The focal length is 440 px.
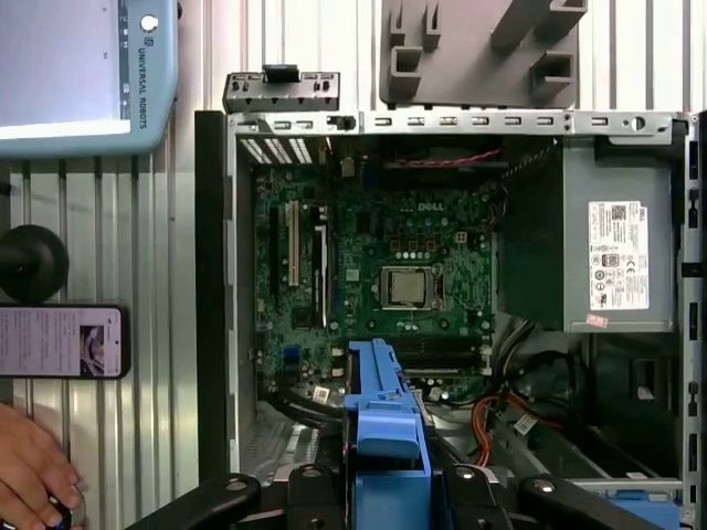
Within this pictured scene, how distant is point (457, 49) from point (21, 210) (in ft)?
1.637

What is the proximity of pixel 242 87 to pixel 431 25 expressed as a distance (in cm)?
22.6

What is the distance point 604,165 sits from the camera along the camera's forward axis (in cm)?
30.9

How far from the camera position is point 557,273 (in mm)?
321

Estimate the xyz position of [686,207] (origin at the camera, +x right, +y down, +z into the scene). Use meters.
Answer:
(0.230, -0.044, 0.299)

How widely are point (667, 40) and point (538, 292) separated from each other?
0.344 meters

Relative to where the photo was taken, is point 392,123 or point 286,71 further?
point 286,71

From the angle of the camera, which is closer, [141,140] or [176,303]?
[141,140]

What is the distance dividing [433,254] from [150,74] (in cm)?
33.2

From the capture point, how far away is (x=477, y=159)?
300 millimetres

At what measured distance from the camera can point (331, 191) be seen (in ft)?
1.473

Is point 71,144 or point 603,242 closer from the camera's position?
point 603,242

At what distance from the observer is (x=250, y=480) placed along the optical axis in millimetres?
103

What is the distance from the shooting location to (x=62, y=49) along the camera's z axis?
1.421ft

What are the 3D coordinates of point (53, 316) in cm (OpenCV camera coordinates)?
(-31.7, 4.8, 45.7)

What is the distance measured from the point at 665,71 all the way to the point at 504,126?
12.38 inches

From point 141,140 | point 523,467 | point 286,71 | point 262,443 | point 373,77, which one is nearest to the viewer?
point 286,71

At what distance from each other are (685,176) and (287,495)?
0.336 m

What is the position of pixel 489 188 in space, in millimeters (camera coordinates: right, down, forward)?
(140, -85, 449)

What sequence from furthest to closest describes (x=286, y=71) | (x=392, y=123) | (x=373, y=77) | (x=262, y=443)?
(x=373, y=77) > (x=262, y=443) > (x=286, y=71) > (x=392, y=123)

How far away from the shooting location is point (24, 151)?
439 millimetres

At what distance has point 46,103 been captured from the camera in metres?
0.435

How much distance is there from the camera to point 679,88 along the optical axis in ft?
1.531
